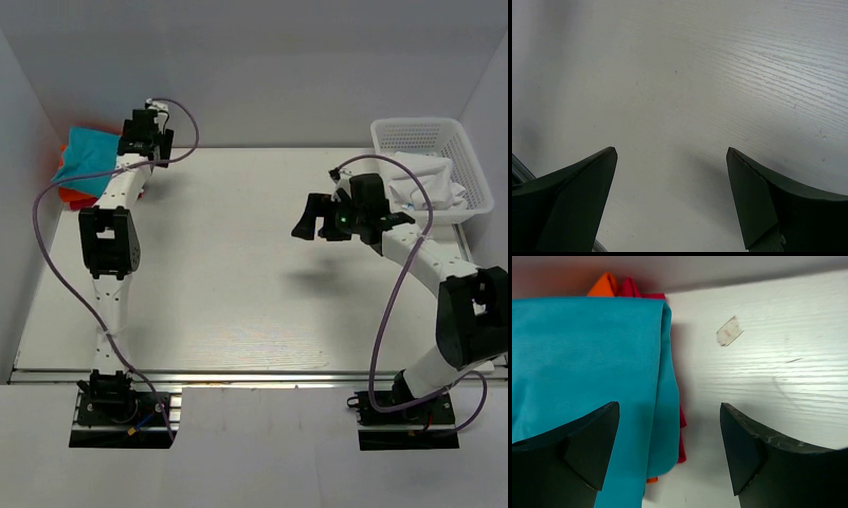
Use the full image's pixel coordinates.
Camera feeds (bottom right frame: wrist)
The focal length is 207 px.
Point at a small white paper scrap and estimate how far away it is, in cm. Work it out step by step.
Location: (729, 331)
Edge pixels: (717, 342), (738, 323)
Apparent span = sqrt((738 - 717)**2 + (342 - 323)**2) = 28 px
True span ~ 2.9 cm
Distance = focal length * true span / apparent span = 207 * 2.9 / 28 = 21.4 cm
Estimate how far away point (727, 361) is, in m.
0.223
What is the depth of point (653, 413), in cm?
18.9
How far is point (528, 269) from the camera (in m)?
0.211
